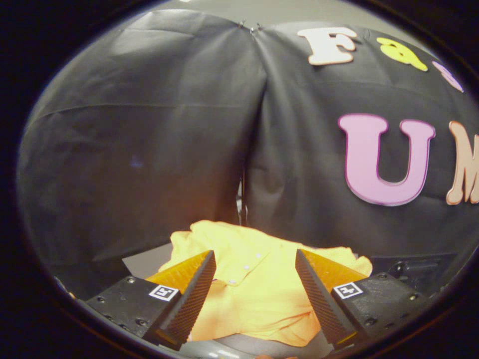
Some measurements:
> camera distance: the spot at (393,194) less than the spot at (285,190)? Reply YES or NO.
YES.
> Is it more than 17 cm from the camera to the spot at (370,105)? Reply YES or NO.
YES.
> How long would a straight line from the spot at (393,141) to the spot at (314,163) be? Give it in cm.
26.9 cm.
> Which one is more in the foreground, the spot at (314,163) or the spot at (126,227)?
The spot at (126,227).
> Where along the depth axis is the spot at (377,169), counting from the camera? Give it in cm.
34.0 cm.
> I need the actual distance from the spot at (370,105) to the spot at (285,190), not the on-screen one. Give it in cm.
43.2 cm.
> How far into the scene is the spot at (393,141), counting from the camera? Give it in cm.
29.5 cm.
